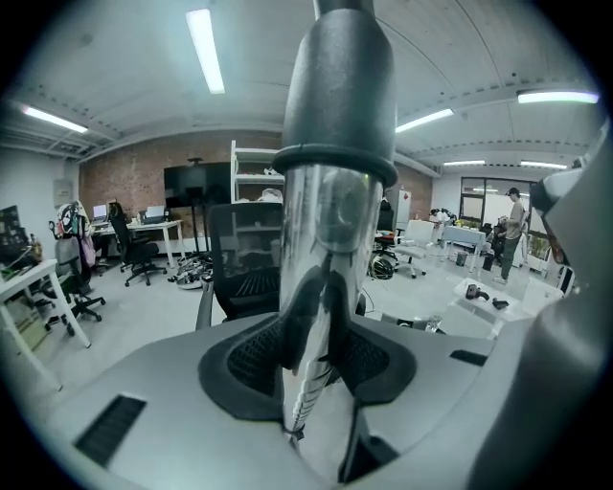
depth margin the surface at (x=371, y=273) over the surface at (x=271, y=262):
1.38 m
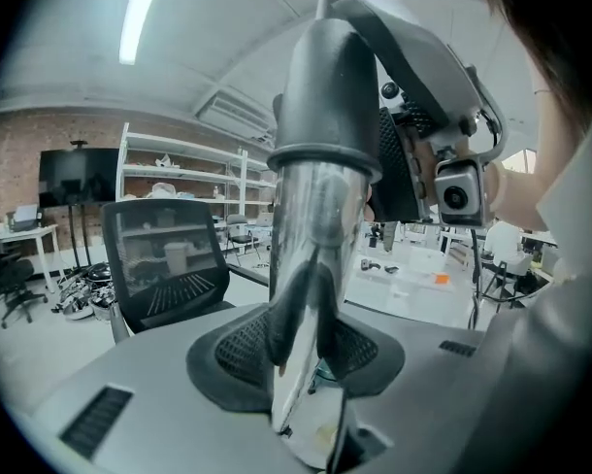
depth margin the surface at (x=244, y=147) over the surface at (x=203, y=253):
2.60 m
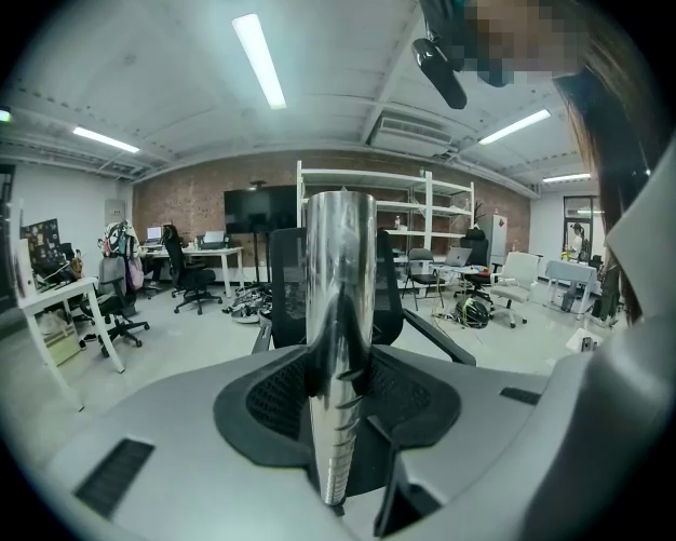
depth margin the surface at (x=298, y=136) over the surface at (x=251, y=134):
0.42 m
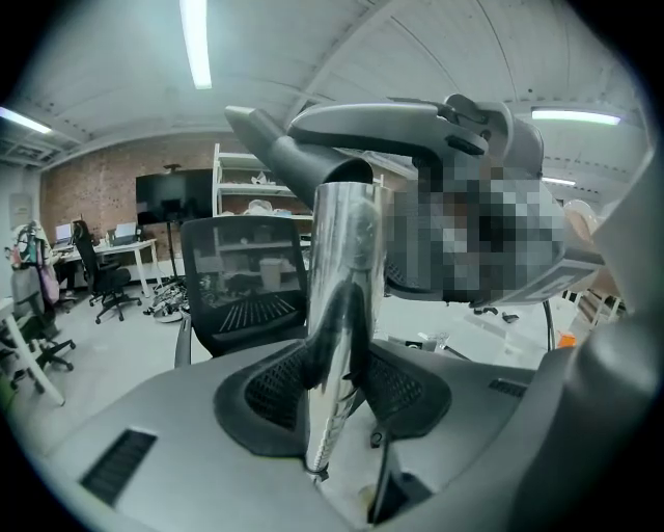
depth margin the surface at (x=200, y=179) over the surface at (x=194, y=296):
1.31 m
